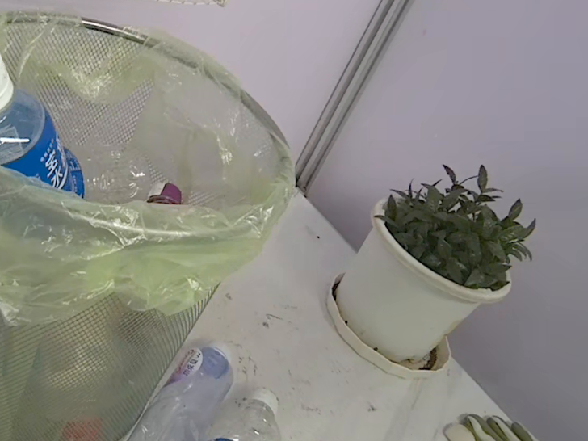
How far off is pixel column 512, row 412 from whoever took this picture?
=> About 87.4 cm.
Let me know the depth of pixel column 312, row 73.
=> About 93.1 cm.
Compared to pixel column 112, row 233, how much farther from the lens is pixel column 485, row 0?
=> About 60.1 cm.
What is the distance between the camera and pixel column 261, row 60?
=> About 83.9 cm.
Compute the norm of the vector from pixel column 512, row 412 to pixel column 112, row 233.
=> About 75.9 cm.
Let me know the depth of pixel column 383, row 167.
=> About 97.8 cm.
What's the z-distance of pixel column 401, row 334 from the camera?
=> About 73.1 cm.
